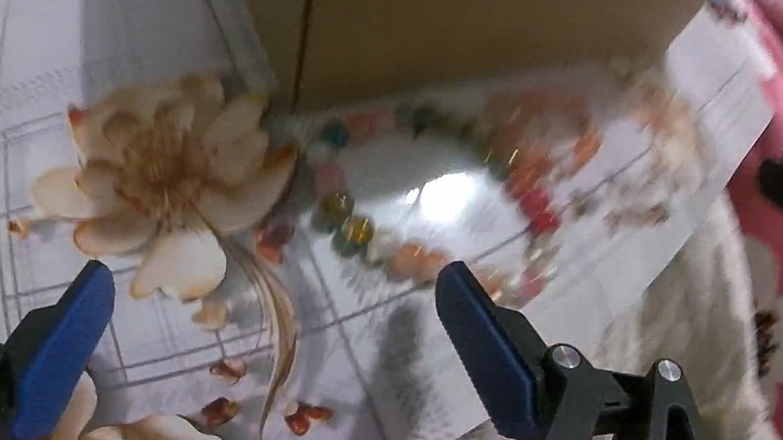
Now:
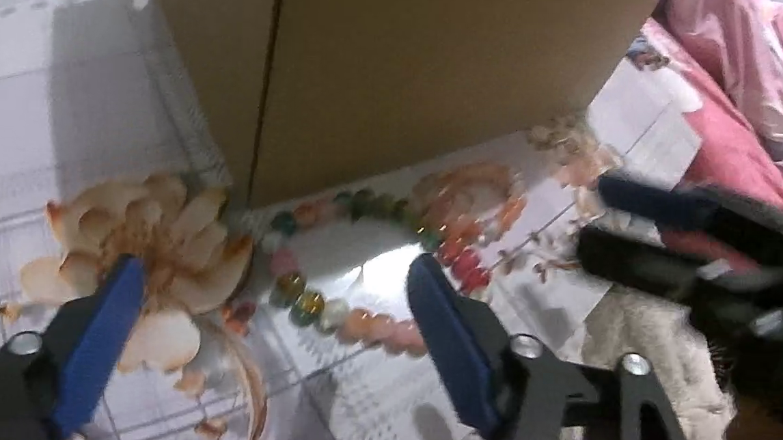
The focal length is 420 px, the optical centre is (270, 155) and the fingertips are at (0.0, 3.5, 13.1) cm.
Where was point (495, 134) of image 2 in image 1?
[572, 61]
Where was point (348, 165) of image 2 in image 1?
[410, 72]
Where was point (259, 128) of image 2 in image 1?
[310, 21]
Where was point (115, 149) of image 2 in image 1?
[149, 49]
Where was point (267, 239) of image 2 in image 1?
[313, 150]
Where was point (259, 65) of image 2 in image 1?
out of view
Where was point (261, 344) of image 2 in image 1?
[296, 274]
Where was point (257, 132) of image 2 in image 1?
[307, 27]
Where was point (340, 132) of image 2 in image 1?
[406, 33]
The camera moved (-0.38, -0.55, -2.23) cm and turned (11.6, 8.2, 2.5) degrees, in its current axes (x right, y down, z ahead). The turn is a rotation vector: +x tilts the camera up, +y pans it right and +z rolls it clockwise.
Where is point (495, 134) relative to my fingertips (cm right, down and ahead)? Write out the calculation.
In image 1: (572, 61)
Lens distortion: too large to triangulate
Estimated depth ≈ 22.0 cm
Right of the camera ≈ 13.1 cm
Down from the camera ≈ -1.2 cm
Offset = (right, down, depth) − fingertips = (13.1, -1.2, 22.0) − (0.0, 3.5, 13.1) = (13.1, -4.7, 8.9) cm
Would closing now pinch that exact spot? no
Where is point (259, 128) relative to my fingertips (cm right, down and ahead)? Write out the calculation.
In image 1: (310, 21)
Lens distortion: too large to triangulate
Estimated depth ≈ 13.6 cm
Right of the camera = (x − centre x) × depth ÷ focal length = (259 − 270) × 13.6 ÷ 420 = -0.4 cm
Down from the camera = (y − centre y) × depth ÷ focal length = (128 − 155) × 13.6 ÷ 420 = -0.9 cm
Offset = (right, down, depth) − fingertips = (-0.4, -0.9, 13.6) − (0.0, 3.5, 13.1) = (-0.4, -4.4, 0.5) cm
Would closing now pinch that exact spot? no
